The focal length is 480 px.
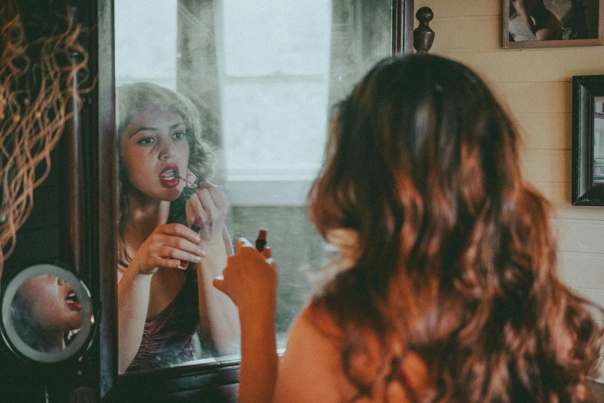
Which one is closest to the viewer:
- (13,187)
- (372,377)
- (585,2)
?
(372,377)

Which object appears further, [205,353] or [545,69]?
[545,69]

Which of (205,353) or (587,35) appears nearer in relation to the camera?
(205,353)

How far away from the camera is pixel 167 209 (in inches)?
34.4

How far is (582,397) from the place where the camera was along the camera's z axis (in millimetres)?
715

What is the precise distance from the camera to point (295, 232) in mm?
960

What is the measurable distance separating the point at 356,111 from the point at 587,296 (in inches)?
43.2

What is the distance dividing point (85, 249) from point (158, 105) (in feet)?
0.89

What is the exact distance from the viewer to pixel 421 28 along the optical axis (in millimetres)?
986

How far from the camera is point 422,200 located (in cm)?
61

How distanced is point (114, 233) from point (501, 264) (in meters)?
0.60

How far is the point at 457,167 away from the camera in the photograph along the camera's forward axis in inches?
24.1

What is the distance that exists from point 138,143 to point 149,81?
0.11 m

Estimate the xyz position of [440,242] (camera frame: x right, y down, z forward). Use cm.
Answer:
(18, 5, 62)

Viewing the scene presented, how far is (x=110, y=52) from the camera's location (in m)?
0.78

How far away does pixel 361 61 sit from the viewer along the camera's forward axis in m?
0.98

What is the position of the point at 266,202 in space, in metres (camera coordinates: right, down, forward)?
(-0.07, 0.00, 0.94)

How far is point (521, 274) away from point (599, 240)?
2.86 feet

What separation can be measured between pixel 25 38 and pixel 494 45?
45.2 inches

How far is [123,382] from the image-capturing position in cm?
82

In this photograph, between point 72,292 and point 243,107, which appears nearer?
point 72,292

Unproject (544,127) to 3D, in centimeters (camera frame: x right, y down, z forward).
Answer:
(68, -21, 135)

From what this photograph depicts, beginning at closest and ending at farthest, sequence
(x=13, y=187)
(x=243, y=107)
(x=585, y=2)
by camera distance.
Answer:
(x=13, y=187)
(x=243, y=107)
(x=585, y=2)
